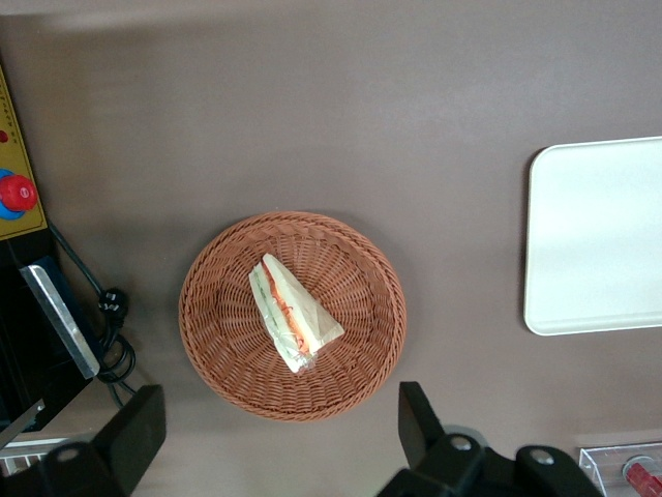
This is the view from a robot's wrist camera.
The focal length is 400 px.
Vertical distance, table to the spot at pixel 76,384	7 centimeters
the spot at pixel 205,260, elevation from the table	5 centimeters
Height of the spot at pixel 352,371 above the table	2 centimeters
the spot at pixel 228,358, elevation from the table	2 centimeters
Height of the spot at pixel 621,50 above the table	0 centimeters
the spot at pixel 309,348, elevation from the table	13 centimeters
